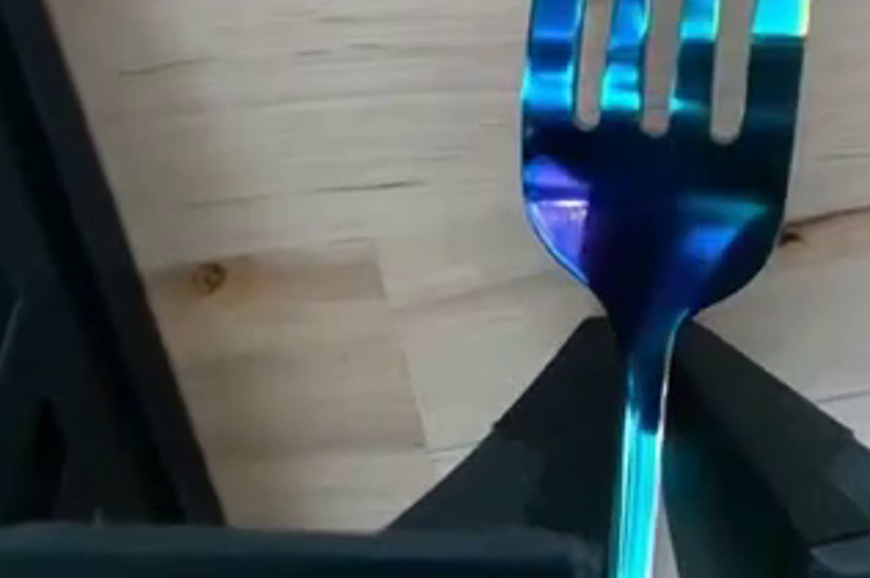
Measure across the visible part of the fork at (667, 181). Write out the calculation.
True span ≈ 2.6 cm
Opposite edges: (521, 165), (784, 194)
Apparent span = √((784 - 521)² + (194 - 165)²) = 265 px
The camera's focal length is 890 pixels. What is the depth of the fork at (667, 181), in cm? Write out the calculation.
Distance from the camera = focal length · true span / apparent span = 890 · 2.6 / 265 = 8.7 cm
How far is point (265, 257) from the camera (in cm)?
11.5
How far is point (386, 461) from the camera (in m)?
0.120
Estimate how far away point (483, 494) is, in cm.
6.2
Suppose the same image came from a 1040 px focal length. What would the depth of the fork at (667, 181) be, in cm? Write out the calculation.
Distance from the camera = focal length · true span / apparent span = 1040 · 2.6 / 265 = 10.2 cm
